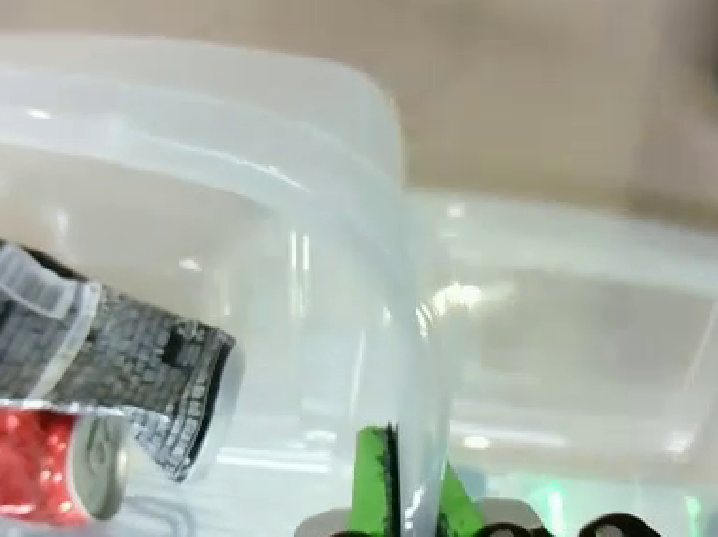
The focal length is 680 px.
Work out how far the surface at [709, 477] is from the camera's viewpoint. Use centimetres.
43.5 centimetres

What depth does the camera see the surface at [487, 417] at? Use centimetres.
43.4 centimetres

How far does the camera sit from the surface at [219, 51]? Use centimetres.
34.1 centimetres

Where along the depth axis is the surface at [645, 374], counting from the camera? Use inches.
15.8 inches

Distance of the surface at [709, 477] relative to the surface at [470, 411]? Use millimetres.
191 millimetres

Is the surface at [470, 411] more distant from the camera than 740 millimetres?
no

